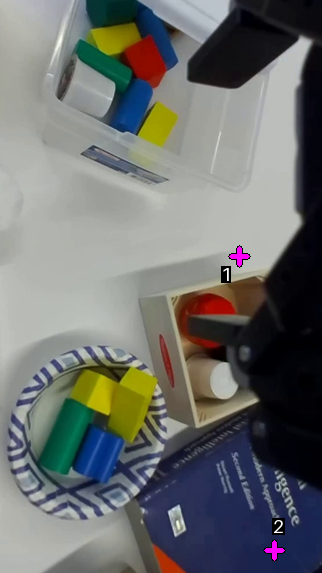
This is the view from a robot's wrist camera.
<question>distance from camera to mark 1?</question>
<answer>522 millimetres.</answer>
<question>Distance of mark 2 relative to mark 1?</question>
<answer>316 millimetres.</answer>
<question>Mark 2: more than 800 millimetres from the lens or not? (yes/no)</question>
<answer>No.</answer>
